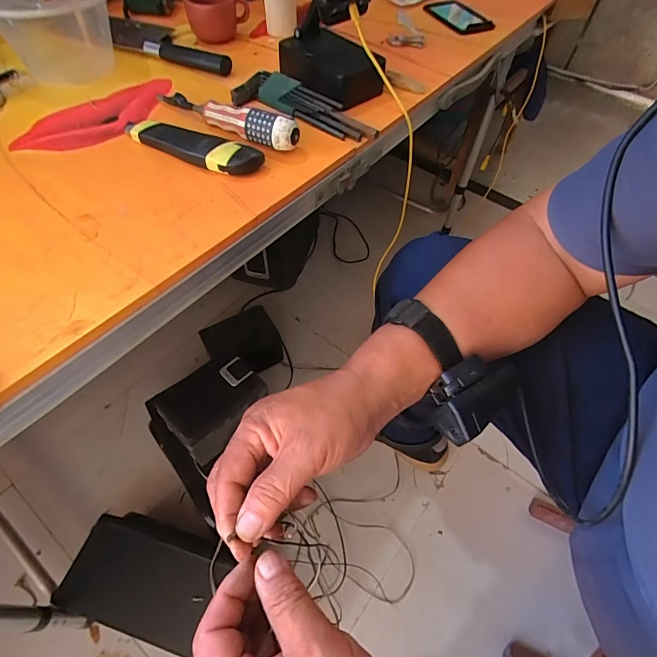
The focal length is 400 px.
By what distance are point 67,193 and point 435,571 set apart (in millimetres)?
739

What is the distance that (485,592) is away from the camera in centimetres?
65.5

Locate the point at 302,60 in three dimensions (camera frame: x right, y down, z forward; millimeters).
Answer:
(-30, -317, 472)

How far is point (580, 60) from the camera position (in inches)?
52.41

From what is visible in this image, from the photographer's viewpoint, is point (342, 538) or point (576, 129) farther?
point (576, 129)

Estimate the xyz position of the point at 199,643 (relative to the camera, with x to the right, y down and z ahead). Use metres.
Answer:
(-0.067, 0.164, 0.207)

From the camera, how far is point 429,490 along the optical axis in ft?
2.39

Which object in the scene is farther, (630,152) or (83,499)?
(83,499)

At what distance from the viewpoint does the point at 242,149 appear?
1.253 ft

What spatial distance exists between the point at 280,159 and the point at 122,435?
2.129ft

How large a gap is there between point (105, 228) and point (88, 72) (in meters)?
0.31

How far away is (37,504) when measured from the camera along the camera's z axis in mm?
693

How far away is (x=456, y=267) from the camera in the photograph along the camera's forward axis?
31.4cm

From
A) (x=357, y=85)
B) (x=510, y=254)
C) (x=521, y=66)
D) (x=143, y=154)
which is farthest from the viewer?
(x=521, y=66)

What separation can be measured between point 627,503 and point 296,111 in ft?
1.53

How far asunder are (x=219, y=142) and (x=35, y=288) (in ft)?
0.69

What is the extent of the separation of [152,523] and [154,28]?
717 mm

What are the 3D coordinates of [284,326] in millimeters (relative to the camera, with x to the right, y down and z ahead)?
(-103, -5, 933)

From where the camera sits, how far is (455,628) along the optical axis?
626mm

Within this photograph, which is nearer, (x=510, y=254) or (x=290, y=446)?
(x=290, y=446)

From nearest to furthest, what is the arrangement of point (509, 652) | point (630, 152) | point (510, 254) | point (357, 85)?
point (630, 152), point (510, 254), point (357, 85), point (509, 652)

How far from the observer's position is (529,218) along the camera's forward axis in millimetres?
313

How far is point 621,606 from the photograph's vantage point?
0.28 m
